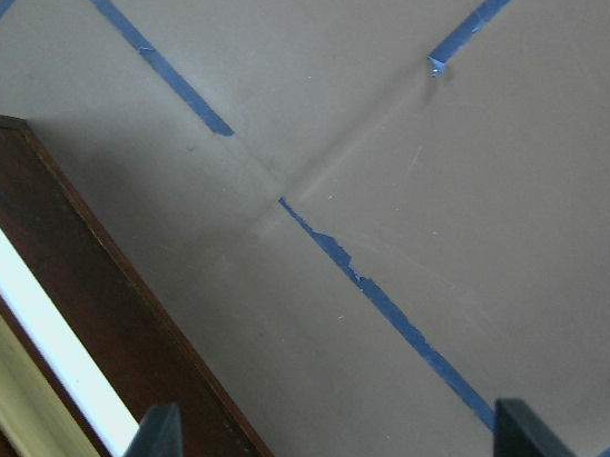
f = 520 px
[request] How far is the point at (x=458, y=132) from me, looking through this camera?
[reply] The point at (x=458, y=132) sits about 30.5 centimetres away.
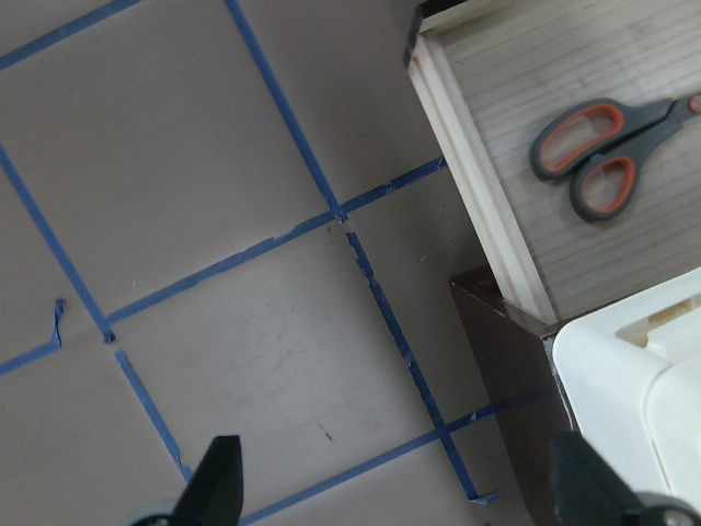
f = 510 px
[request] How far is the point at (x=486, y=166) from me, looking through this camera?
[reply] The point at (x=486, y=166) sits about 30.1 centimetres away.
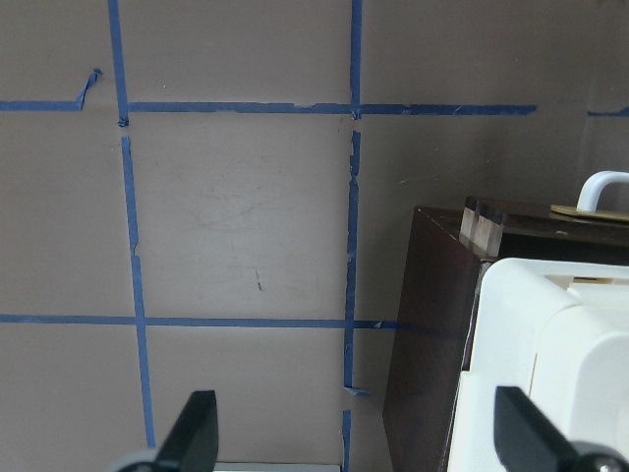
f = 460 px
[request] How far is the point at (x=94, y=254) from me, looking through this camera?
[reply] The point at (x=94, y=254) sits about 50.2 centimetres away.
